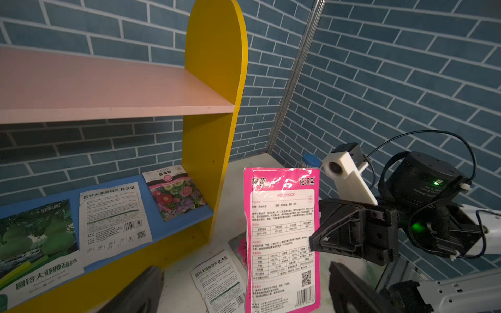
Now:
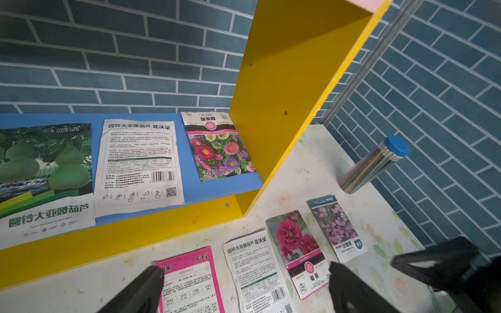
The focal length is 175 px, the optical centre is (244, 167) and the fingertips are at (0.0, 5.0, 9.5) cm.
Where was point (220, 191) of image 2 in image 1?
[181, 225]
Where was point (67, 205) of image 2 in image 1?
[60, 263]
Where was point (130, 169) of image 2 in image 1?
[106, 226]
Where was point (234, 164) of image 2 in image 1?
[189, 203]
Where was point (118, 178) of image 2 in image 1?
[98, 234]
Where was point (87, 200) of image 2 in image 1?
[75, 256]
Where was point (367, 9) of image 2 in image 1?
[227, 112]
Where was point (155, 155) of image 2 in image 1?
[125, 211]
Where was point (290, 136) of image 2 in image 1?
[218, 176]
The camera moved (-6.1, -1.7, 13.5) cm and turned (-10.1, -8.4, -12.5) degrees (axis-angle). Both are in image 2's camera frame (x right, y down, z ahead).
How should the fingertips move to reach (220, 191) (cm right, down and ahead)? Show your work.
In image 1: (181, 225)
Lens distortion: small
With the camera's turn undone = (181, 225) rotated by (10.1, 8.4, 12.5) degrees = (203, 180)
Disparity in x = 203 − 220 = -17 px
Pixels from centre = 203 − 244 = -41 px
Depth = (focal length × move right − pixels from centre × move ahead) / disparity = (175 × (-6.1) − (-41) × 13.5) / (-17) = (-1067.5 − (-553.5)) / (-17) = -514 / (-17) = 30.2 cm
Right of the camera ≈ -4.2 cm
Down from the camera ≈ 4.0 cm
Offset = (right, down, depth) − fingertips = (-4.2, 4.0, 30.2) − (0.0, 5.0, 9.5) = (-4.2, -1.0, 20.7) cm
Between the fingers? no
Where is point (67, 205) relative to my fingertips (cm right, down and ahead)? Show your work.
In image 1: (60, 263)
Lens distortion: small
With the camera's turn undone = (60, 263) rotated by (10.1, 8.4, 12.5) degrees = (105, 186)
Disparity in x = 105 − 67 = 38 px
Pixels from centre = 105 − 244 = -139 px
Depth = (focal length × move right − pixels from centre × move ahead) / disparity = (175 × (-6.1) − (-139) × 13.5) / 38 = (-1067.5 − (-1876.5)) / 38 = 809 / 38 = 21.3 cm
Right of the camera ≈ -21.6 cm
Down from the camera ≈ 4.2 cm
Offset = (right, down, depth) − fingertips = (-21.6, 4.2, 21.3) − (0.0, 5.0, 9.5) = (-21.6, -0.8, 11.8) cm
Between the fingers? no
